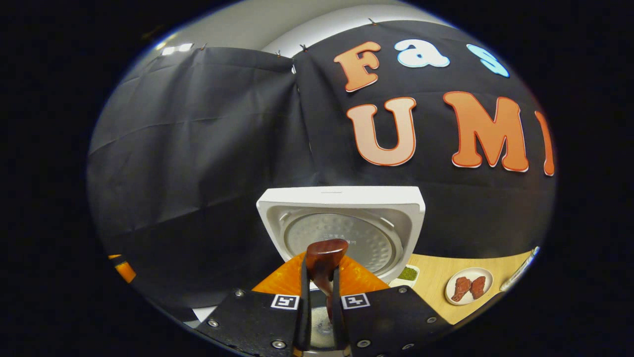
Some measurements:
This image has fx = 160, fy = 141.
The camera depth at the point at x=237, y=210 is 58.2 centimetres.
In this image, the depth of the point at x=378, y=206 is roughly 16.6 centimetres.
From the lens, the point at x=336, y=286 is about 7.9 centimetres away.
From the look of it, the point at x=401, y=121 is 54.6 centimetres from the camera.
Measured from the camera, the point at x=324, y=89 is 79.0 centimetres away.
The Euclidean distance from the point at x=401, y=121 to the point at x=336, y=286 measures 67.6 centimetres.
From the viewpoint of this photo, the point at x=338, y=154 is 86.6 centimetres away.
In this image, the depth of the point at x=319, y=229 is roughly 22.8 centimetres.
